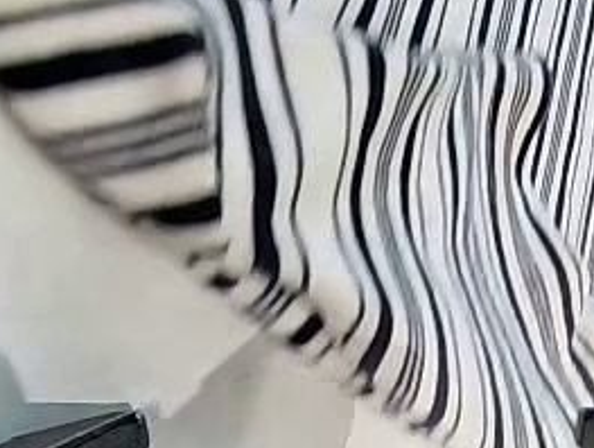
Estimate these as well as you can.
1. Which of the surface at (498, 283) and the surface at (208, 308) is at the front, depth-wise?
The surface at (208, 308)
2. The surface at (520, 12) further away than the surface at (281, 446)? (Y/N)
Y
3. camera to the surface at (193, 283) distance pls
114 mm
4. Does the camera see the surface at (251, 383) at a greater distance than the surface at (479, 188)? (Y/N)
N
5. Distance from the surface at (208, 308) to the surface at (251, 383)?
16 mm
